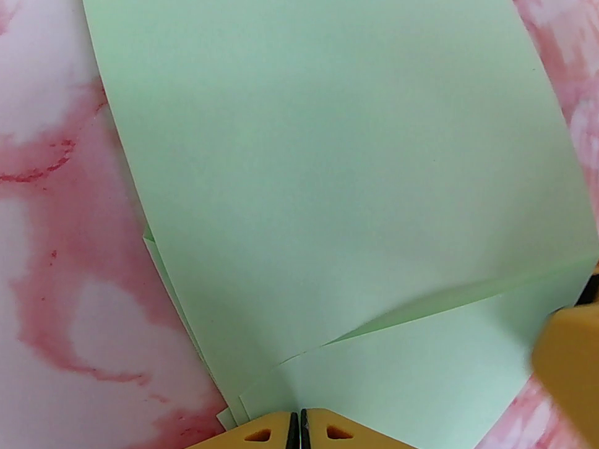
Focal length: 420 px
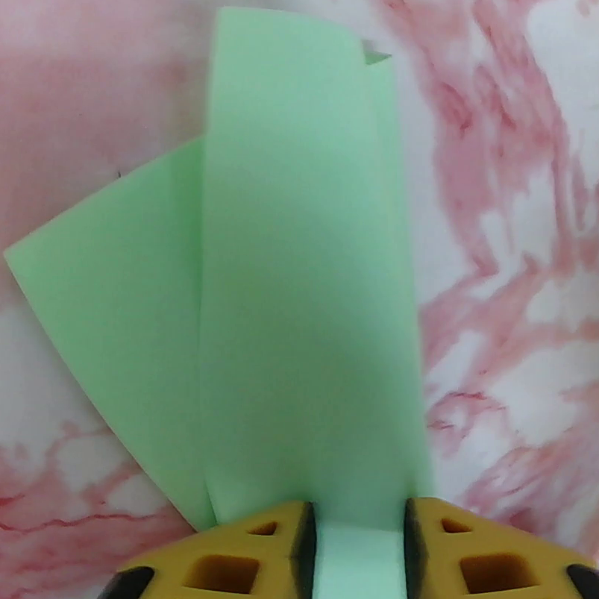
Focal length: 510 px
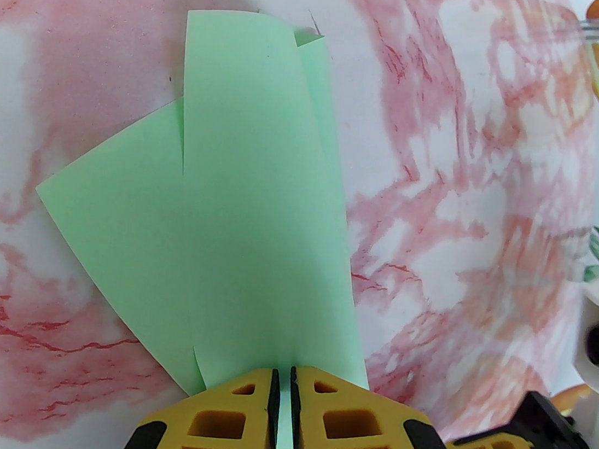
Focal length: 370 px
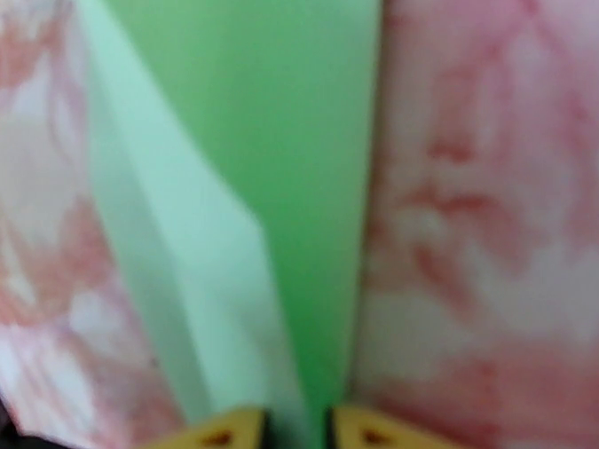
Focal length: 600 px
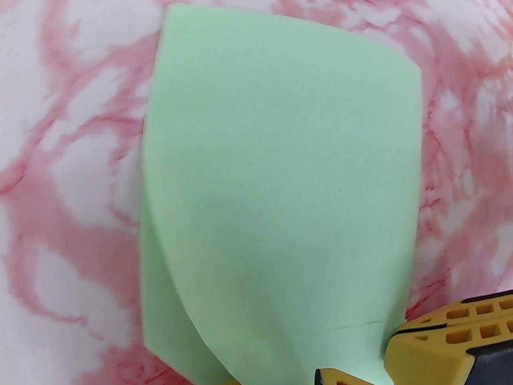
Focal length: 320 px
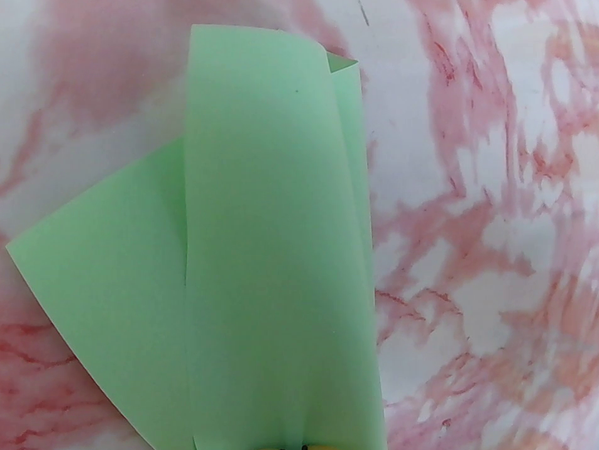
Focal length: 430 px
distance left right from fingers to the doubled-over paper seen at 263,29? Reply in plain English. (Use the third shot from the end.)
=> Estimate: 9 mm to the left.
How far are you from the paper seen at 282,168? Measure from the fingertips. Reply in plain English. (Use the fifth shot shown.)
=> It measures 62 mm.
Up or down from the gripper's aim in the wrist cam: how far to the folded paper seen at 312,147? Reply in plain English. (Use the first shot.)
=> I'd say 57 mm up.
